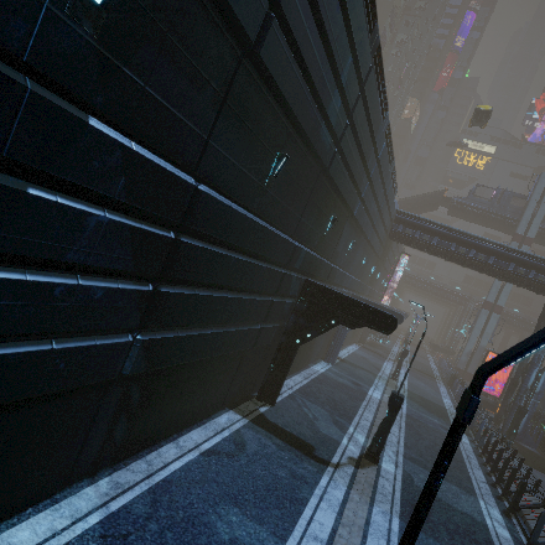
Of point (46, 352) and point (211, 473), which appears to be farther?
point (211, 473)

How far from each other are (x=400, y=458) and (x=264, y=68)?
46.8 feet

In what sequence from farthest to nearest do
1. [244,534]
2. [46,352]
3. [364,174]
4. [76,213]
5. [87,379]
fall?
1. [364,174]
2. [244,534]
3. [87,379]
4. [46,352]
5. [76,213]

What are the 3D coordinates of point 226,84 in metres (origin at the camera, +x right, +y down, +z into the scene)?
(-0.77, -3.15, 6.63)

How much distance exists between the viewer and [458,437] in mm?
3343

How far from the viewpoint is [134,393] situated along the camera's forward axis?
784 centimetres

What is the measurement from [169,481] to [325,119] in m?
9.57

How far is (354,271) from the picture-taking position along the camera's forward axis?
82.7 feet

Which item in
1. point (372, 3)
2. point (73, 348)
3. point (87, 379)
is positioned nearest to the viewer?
point (73, 348)

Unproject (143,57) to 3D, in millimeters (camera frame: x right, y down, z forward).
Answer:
(-1624, -2704, 4983)

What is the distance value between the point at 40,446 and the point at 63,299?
2654 millimetres

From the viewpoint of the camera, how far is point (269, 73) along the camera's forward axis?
23.9ft

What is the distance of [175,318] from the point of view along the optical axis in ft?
25.2

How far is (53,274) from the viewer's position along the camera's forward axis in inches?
193

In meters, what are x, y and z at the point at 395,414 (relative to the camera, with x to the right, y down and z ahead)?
(4.19, 4.81, 13.44)

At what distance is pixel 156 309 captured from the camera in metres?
7.01

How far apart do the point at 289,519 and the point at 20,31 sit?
31.7 feet

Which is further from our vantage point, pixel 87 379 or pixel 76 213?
pixel 87 379

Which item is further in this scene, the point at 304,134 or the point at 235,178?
the point at 304,134

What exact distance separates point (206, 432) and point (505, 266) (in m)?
25.2

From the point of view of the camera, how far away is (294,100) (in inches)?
336

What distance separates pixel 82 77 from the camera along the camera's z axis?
14.4 ft

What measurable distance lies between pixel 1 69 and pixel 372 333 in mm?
43570
